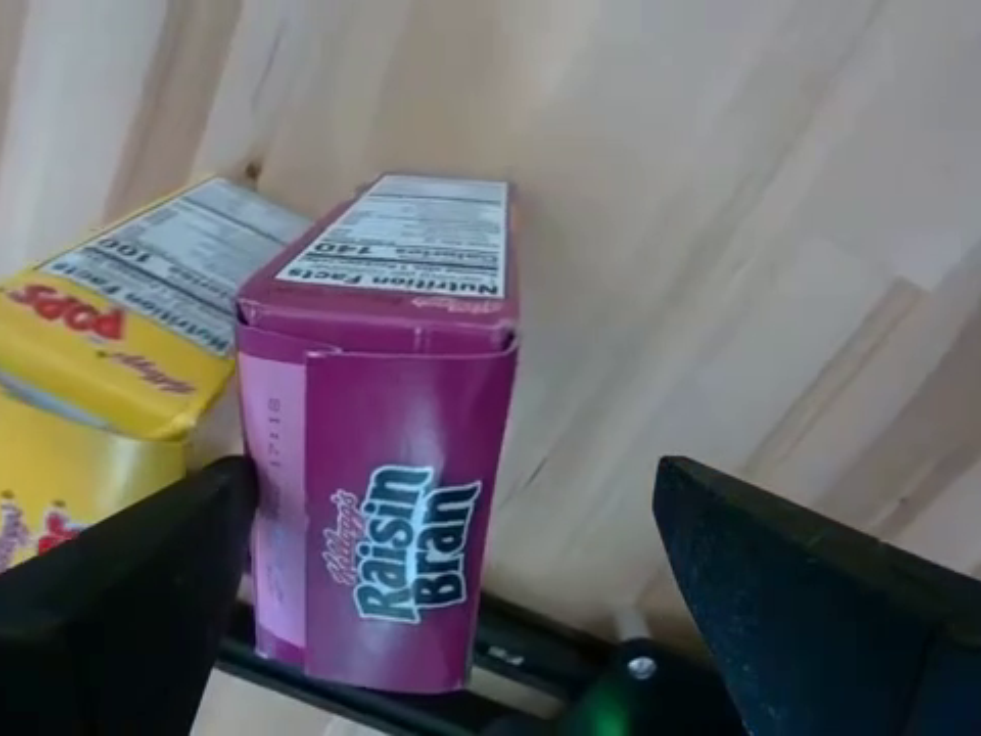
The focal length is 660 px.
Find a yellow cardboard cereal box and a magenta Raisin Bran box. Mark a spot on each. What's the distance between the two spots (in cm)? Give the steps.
Yellow cardboard cereal box: at (70, 442), depth ≈ 10.2 cm
Magenta Raisin Bran box: at (389, 428), depth ≈ 10.3 cm
Gap across the image ≈ 4.9 cm
Depth gap = 10.3 − 10.2 = 0.1 cm
Distance = √(gap across the image² + depth gap²) = √(4.9² + 0.1²) = 4.9 cm
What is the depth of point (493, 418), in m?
0.10
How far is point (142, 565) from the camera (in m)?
0.07
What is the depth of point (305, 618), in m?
0.12
